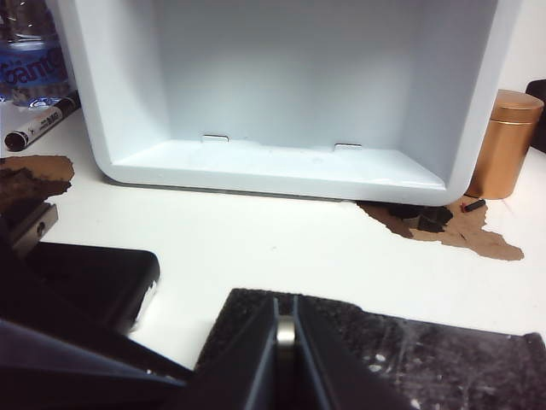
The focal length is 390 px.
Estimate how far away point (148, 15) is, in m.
0.249
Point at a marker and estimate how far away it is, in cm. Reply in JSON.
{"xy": [38, 125], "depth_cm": 36.4}
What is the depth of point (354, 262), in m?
0.206
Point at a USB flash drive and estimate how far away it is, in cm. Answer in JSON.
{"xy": [284, 333], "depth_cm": 8.3}
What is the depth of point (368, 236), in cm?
22.5
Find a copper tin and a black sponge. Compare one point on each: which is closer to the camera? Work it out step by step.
Copper tin: at (503, 144), depth: about 24.0 cm
Black sponge: at (409, 349), depth: about 11.6 cm
Depths: 11.6 < 24.0
Closer to the camera: black sponge
